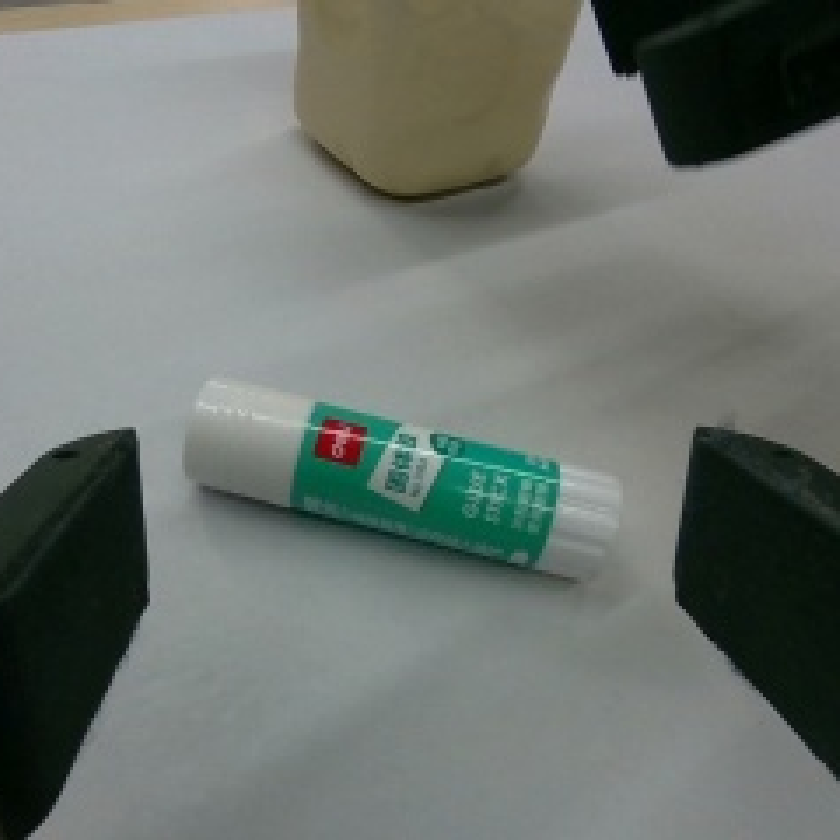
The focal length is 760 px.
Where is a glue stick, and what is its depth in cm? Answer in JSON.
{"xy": [320, 460], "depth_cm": 16.7}
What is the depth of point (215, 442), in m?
0.170
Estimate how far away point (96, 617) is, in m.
0.081
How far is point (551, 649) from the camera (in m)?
0.165
